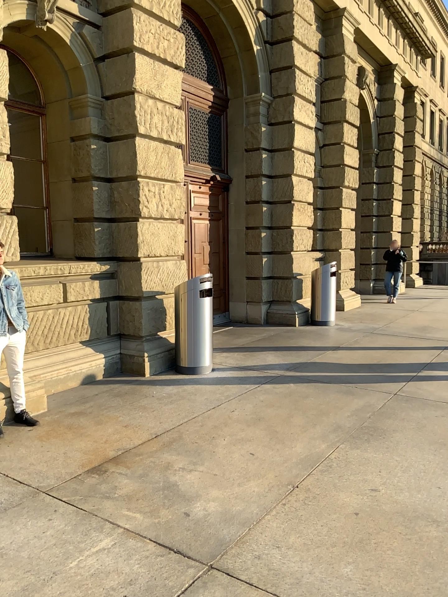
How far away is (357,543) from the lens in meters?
2.76

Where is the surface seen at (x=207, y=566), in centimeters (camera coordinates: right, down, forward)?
(-8, 142, 256)

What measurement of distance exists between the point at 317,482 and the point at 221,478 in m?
0.66

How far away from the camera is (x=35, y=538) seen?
2814 millimetres

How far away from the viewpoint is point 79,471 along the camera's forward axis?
141 inches

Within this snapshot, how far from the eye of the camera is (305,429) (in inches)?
170

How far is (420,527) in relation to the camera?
2.91 m

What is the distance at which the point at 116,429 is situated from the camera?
4.44 metres

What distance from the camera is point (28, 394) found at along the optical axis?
4781 mm

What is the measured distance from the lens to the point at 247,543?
108 inches

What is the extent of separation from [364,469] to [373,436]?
592 millimetres

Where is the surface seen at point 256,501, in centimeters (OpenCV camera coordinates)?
(22, 135, 318)

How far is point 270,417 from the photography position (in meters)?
4.63

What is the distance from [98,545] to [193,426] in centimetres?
181

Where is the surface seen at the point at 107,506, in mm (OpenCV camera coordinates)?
(-731, 1353, 3127)
